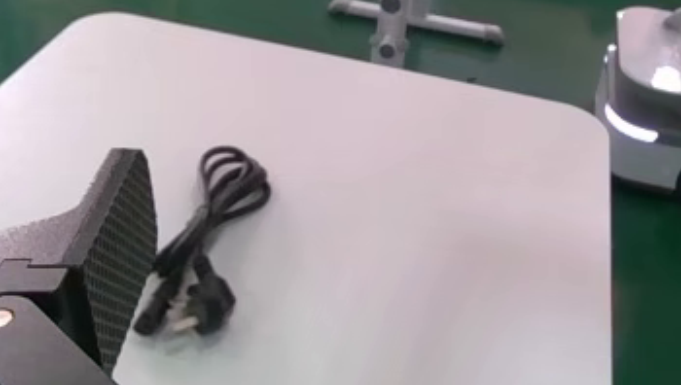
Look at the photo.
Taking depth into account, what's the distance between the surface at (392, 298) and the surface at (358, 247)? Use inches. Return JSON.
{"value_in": 2.4}

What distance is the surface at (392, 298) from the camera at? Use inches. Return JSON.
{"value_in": 26.1}

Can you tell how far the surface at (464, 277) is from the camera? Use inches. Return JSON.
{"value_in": 27.0}

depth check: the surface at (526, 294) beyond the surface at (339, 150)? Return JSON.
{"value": false}

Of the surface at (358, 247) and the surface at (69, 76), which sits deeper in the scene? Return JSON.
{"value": "surface at (69, 76)"}

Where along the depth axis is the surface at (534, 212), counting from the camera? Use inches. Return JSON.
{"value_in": 29.7}

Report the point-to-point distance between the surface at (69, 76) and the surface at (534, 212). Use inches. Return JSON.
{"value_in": 19.4}

